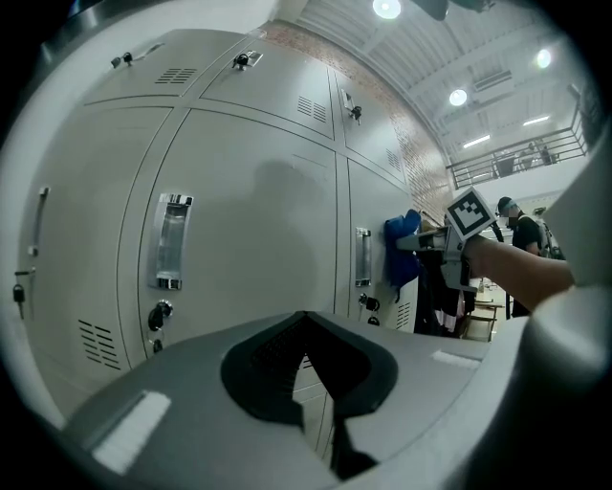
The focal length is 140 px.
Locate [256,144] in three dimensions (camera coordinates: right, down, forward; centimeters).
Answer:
(-7.3, -14.4, 18.1)

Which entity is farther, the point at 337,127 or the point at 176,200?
the point at 337,127

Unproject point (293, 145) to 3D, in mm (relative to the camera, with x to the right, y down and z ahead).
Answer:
(-22, -159, 209)

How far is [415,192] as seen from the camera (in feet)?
5.168

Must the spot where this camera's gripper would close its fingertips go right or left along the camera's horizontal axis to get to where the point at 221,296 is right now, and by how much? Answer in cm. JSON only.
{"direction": "left", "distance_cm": 10.5}

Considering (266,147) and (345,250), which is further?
(345,250)

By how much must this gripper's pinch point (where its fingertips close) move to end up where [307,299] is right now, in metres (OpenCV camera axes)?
(-0.007, 0.025, 0.085)

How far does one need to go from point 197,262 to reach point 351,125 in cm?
42.5

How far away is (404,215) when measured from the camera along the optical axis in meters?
0.352

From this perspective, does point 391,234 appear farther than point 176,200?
Yes

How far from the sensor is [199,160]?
14.4 cm

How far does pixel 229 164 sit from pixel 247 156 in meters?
0.027

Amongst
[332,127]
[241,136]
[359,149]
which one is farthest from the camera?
[359,149]

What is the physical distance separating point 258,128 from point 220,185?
0.378ft

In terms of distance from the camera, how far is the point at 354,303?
0.234m

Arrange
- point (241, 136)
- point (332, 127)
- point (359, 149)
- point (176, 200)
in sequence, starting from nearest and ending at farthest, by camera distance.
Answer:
1. point (176, 200)
2. point (241, 136)
3. point (332, 127)
4. point (359, 149)

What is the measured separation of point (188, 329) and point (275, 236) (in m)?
0.155

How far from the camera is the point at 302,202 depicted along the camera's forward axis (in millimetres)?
207

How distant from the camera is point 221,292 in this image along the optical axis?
14.6 centimetres

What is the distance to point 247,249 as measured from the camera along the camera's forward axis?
0.166 meters

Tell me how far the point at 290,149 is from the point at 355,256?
209 mm

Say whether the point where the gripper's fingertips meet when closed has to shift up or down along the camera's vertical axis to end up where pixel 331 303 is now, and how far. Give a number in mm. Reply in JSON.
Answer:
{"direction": "down", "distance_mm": 41}

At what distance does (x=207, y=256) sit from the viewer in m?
0.144

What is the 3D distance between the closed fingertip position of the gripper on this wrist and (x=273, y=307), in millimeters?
85

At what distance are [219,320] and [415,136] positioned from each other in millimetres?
3905

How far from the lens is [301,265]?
7.72 inches

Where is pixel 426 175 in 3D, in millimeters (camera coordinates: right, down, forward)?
(2142, -1209, 1991)
